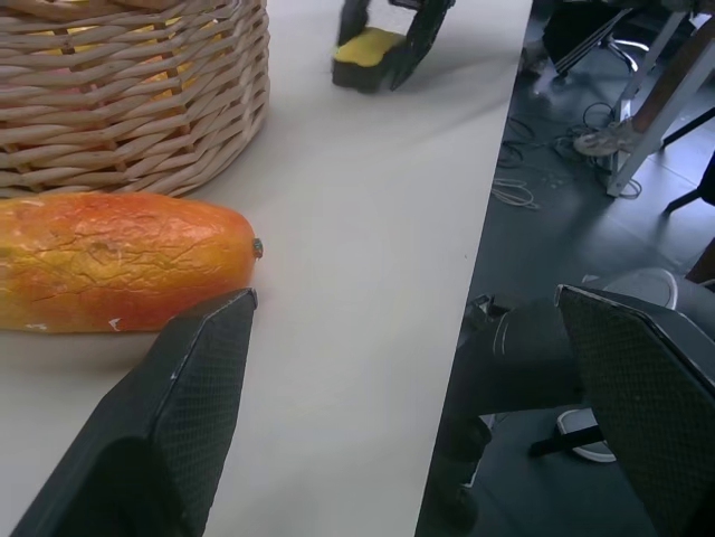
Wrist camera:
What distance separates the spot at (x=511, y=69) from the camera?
37.7cm
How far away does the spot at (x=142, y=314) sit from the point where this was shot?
15.3cm
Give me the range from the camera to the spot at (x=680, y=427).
6.3cm
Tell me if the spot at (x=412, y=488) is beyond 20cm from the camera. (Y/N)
N
